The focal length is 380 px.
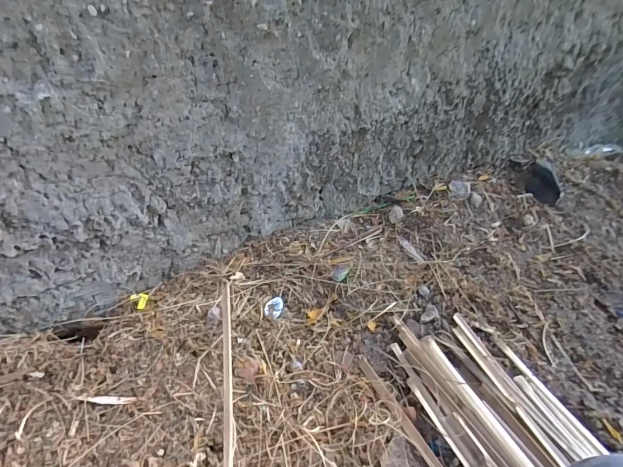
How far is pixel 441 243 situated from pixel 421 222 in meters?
0.095

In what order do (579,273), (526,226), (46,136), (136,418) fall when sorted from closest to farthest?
(46,136) → (136,418) → (579,273) → (526,226)

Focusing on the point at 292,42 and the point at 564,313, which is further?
the point at 564,313

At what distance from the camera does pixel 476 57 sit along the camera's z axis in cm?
112.9

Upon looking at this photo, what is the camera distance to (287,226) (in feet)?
3.750

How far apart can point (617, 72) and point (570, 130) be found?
291 mm

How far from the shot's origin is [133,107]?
0.757 meters

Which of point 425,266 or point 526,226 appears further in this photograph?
point 526,226

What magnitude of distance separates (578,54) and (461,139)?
567 millimetres

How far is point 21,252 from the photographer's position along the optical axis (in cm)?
81.1

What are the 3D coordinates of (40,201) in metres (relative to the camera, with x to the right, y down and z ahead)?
(-0.563, -0.067, 0.780)

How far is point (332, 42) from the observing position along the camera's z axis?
862mm

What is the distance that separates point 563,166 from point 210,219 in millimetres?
1408

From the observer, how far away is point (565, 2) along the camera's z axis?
119.1 cm

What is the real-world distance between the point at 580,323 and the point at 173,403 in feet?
3.378

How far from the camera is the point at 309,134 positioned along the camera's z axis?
0.993 metres

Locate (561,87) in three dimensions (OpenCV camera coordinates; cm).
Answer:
(96.3, -56.2, 144.6)

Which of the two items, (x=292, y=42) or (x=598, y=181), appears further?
(x=598, y=181)

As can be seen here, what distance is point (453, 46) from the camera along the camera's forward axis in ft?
3.507

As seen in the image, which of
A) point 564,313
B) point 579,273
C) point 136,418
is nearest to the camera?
point 136,418

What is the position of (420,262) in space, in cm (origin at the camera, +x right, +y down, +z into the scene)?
(33.0, 8.6, 113.3)

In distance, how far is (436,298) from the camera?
104.0 cm

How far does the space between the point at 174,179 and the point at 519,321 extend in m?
0.949
